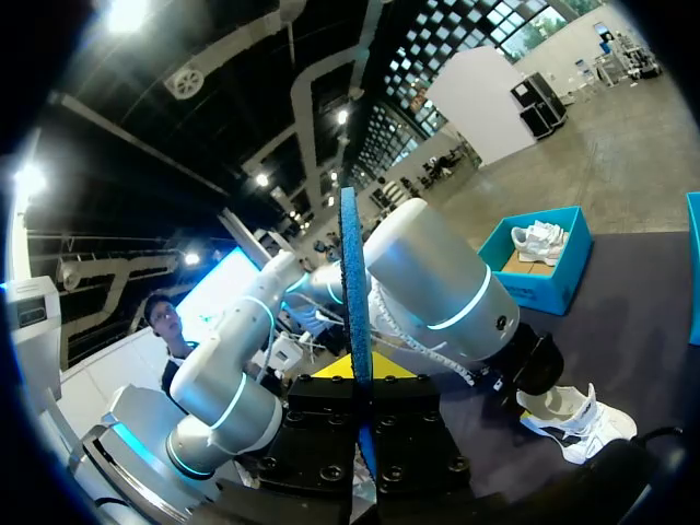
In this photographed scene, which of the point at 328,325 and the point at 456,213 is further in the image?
the point at 456,213

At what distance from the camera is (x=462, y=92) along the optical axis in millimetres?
4045

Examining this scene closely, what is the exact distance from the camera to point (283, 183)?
652.7cm

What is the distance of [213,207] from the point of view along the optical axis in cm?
529.2

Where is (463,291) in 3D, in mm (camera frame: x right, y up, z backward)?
(92, -21, -202)

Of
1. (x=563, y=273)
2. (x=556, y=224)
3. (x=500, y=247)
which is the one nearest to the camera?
(x=563, y=273)

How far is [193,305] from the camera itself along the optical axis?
4.707 ft

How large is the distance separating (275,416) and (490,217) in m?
3.598

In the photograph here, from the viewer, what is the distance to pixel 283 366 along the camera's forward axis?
159.21 inches

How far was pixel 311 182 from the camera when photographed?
6.931 meters

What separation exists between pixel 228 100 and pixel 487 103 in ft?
19.136

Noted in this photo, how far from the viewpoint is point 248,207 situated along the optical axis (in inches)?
245.04

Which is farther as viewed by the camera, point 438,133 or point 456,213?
point 438,133

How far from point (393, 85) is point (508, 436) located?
7856 mm

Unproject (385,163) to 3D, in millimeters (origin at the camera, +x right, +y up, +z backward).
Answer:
(674, 3513, -7110)

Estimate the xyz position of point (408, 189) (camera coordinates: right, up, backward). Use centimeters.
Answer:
(135.7, 248.6, -686.9)

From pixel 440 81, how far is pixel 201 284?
6431 millimetres

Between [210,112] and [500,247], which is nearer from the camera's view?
[500,247]

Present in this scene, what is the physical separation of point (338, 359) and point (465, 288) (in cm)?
330.9

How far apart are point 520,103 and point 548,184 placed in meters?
3.131

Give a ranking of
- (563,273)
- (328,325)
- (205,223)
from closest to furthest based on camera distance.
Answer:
(563,273)
(328,325)
(205,223)

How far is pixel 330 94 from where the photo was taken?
16.116 ft

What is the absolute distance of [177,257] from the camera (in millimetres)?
5044
